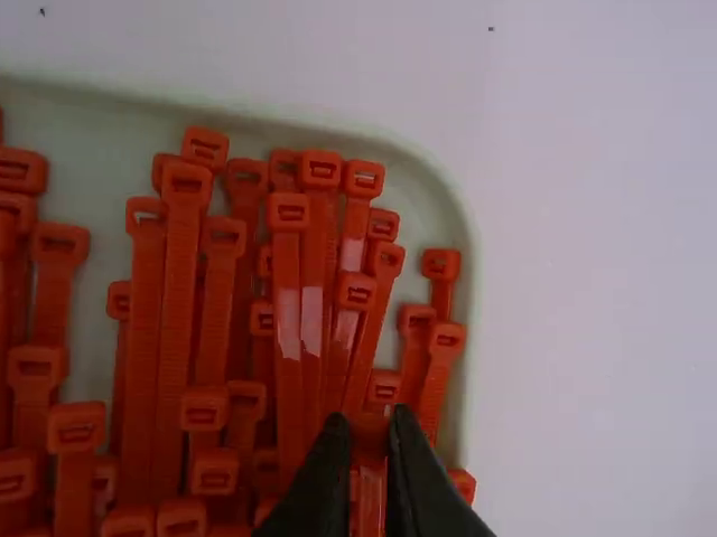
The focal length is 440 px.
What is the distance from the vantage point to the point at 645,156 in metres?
0.151

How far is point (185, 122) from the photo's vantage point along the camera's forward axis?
95 mm

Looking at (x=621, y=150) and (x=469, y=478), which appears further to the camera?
(x=621, y=150)

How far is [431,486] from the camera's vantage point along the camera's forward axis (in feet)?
0.202

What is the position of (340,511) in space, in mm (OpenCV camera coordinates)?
(-4, 38, 69)

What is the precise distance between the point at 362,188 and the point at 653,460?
14.6 centimetres

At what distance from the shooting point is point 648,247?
0.153 m

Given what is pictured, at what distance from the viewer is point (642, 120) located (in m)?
0.150

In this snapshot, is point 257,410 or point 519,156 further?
point 519,156

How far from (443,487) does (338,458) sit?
18 millimetres

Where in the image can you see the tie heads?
[294, 213]

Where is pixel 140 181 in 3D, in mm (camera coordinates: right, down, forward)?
(-50, -20, 95)

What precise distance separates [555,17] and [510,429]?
0.429ft

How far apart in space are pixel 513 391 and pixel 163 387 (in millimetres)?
100

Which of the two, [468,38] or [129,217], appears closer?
[129,217]

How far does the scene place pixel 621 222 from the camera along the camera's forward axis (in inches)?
5.85

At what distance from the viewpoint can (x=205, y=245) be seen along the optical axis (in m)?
0.095

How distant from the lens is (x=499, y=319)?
0.436 ft
